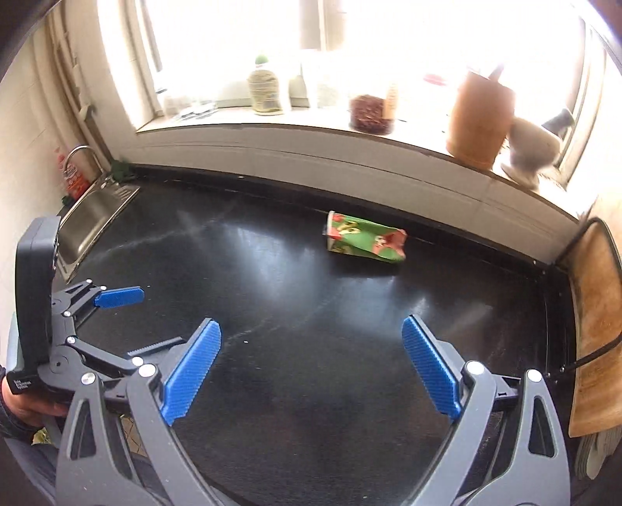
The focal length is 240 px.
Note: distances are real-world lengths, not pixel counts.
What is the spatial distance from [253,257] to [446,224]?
35.3cm

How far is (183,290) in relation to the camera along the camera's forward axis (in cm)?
38.0

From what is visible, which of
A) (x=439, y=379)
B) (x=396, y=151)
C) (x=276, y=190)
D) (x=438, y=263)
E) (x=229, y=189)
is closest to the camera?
(x=439, y=379)

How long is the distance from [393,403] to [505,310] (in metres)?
0.26

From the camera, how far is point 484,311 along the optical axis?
1.048ft

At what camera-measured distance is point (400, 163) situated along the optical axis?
13.27 inches

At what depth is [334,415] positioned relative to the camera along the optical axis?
0.26m

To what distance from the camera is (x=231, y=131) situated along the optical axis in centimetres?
41.2

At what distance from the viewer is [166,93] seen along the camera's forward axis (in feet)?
1.35

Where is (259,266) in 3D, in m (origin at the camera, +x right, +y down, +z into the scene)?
(-0.090, 0.017, 0.401)

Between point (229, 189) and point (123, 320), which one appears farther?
point (229, 189)

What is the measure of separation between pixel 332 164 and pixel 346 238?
5.44 inches

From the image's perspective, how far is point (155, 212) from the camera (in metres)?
0.52

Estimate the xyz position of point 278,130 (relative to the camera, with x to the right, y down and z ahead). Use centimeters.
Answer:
(-6.0, -22.0, 37.7)

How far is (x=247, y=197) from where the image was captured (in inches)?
20.18

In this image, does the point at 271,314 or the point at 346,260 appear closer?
the point at 271,314

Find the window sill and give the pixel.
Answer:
(311, 129)

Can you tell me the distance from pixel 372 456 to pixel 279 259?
34.3cm
